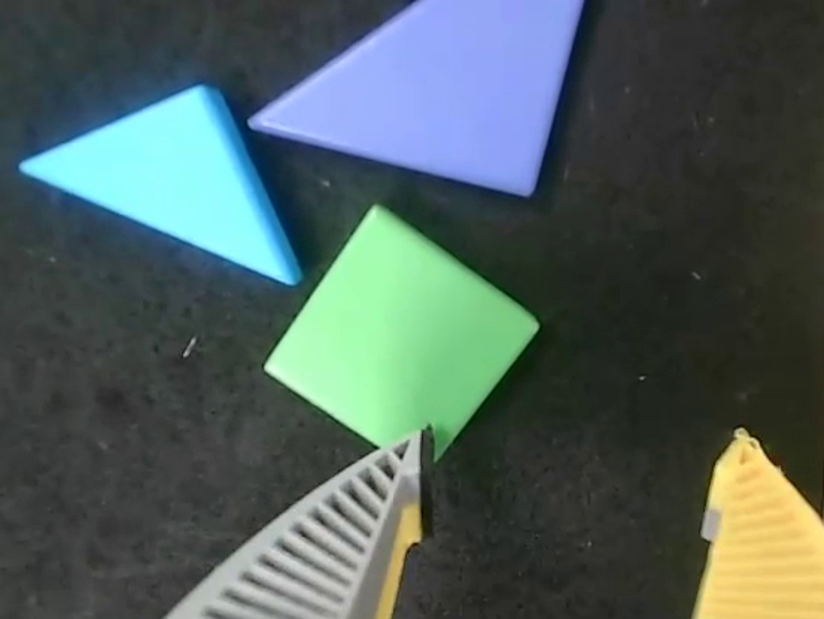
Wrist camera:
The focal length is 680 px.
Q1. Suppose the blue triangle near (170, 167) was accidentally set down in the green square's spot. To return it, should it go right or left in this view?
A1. left

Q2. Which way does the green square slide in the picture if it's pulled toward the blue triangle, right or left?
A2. left

